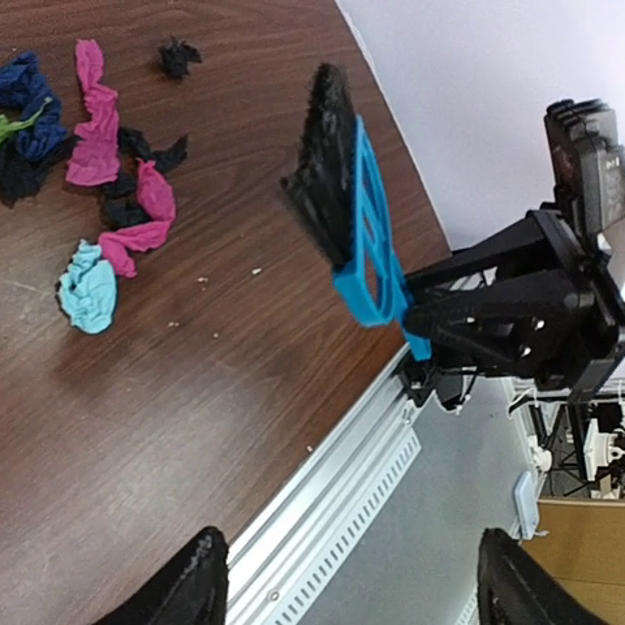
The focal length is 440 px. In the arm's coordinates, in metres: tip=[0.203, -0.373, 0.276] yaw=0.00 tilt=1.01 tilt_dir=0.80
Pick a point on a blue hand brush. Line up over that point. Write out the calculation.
Blue hand brush: pixel (335, 185)
Going straight down, the gripper lands at: (80, 452)
Gap right in the image ≈ 0.009 m
Gap up in the image ≈ 0.103 m
Image right, in the arm's axes = (cos(yaw), sin(yaw)) = (cos(0.00), sin(0.00)) = (1.000, 0.000)
Image up, in the arm's axes = (-sin(yaw), cos(yaw)) = (0.000, 1.000)
Move = gap right × image right + gap up × image up = 0.009 × (1.000, 0.000) + 0.103 × (0.000, 1.000) = (0.009, 0.103) m
Goal = tip + move = (0.203, -0.373) + (0.009, 0.103) = (0.212, -0.270) m
Length of the move = √(0.009² + 0.103²) = 0.103 m
Already lined up (within 0.02 m)? 0.103 ≥ 0.02, so no
